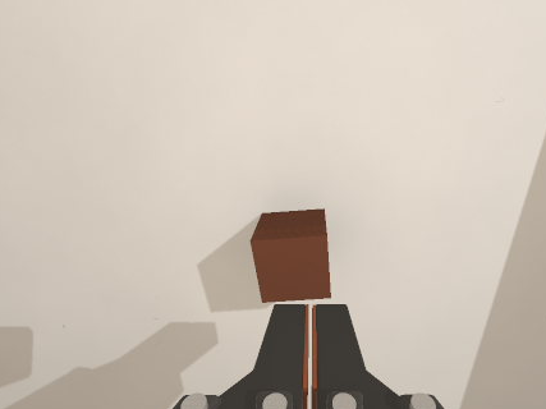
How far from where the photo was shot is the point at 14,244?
0.154 m

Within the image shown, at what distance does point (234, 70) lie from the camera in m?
0.117

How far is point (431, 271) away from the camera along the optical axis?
0.433ft

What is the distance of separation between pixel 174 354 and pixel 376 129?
15.7 cm

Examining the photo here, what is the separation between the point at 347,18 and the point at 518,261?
0.422ft

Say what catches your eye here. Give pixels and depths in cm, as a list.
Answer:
- cube (292, 256): 10.8 cm

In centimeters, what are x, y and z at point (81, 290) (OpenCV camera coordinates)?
(-9.2, 4.4, 15.9)

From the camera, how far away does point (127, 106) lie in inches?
4.97

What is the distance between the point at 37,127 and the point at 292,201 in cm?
10.0

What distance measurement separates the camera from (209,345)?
0.536 feet

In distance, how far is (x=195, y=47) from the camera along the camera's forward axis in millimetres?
116

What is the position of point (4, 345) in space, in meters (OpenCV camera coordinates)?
(-0.143, 0.079, 0.179)

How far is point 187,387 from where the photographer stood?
0.581ft

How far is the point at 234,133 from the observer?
0.124 metres

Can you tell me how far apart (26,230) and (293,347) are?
0.460 feet
